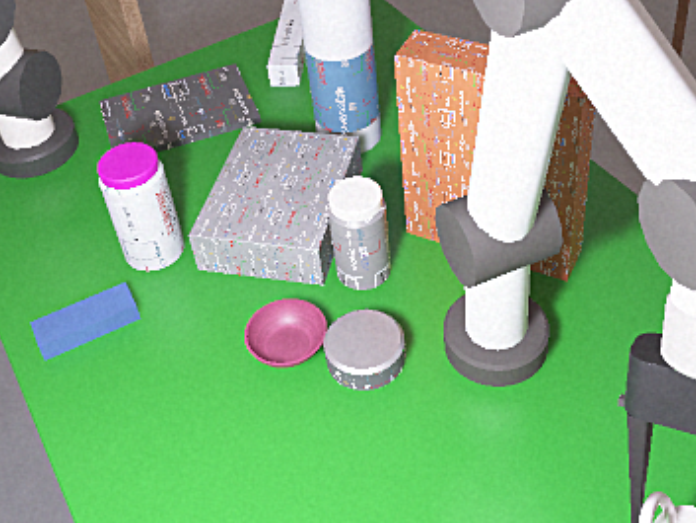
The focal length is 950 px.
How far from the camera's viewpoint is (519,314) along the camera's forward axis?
3.141ft

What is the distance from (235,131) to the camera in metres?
1.32

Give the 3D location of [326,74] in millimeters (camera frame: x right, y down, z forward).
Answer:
(-27, -234, 1170)

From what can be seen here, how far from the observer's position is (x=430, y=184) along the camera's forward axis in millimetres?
1077

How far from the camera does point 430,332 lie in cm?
105.3

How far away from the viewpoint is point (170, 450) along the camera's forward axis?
98.5 cm

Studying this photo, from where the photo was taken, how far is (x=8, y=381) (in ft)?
7.17

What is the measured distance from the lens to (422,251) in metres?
1.14

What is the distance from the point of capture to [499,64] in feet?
2.26

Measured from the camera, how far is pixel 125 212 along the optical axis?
1076 millimetres

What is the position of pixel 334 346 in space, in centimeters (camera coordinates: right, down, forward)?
(-1.4, 8.6, 100.8)

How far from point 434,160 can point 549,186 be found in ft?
0.43

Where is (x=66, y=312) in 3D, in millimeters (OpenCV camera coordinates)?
(-316, 55, 1090)
